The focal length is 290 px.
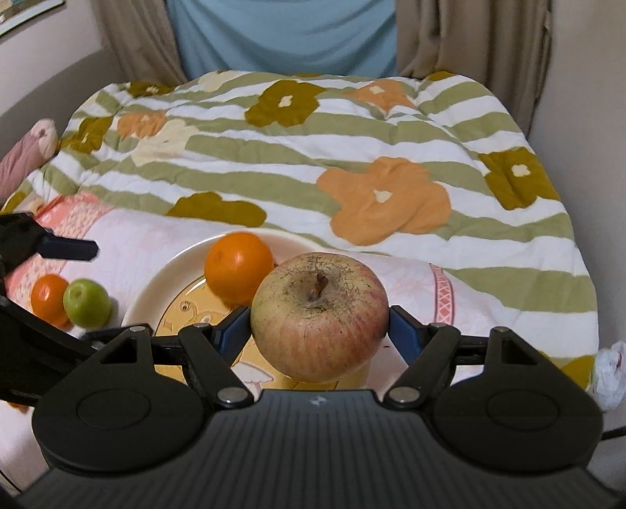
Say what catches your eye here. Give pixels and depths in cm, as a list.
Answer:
- apple (319,319): 11.5 cm

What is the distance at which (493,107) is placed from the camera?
2.273 ft

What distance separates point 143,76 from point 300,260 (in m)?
1.715

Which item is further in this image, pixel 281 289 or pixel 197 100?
pixel 197 100

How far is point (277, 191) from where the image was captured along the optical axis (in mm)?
605

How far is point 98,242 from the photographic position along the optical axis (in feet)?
1.025

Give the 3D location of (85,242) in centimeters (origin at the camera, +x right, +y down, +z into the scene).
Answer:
(-18.2, 0.0, 17.6)

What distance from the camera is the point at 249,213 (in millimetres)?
577

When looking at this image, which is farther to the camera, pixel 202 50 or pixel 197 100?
pixel 202 50

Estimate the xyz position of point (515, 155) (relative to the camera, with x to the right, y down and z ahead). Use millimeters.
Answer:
(520, -228, 610)

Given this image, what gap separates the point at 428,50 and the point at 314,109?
20.17 inches

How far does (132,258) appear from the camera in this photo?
29.0 centimetres

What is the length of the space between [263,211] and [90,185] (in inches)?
27.65

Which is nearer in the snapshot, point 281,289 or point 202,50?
point 281,289

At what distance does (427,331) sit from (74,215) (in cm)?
52.3

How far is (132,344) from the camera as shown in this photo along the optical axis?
0.073m

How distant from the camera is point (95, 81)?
1020 mm

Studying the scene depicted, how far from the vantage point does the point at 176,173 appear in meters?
0.727
